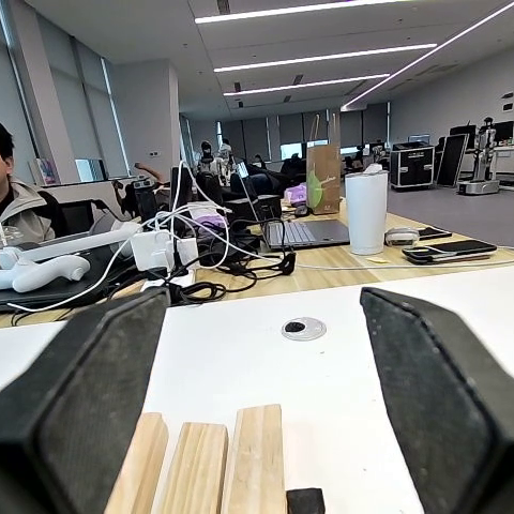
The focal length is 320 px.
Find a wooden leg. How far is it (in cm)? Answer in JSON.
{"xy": [254, 481], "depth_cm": 20.1}
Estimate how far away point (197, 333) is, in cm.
43.4
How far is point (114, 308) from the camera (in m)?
0.07
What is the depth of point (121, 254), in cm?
75.1
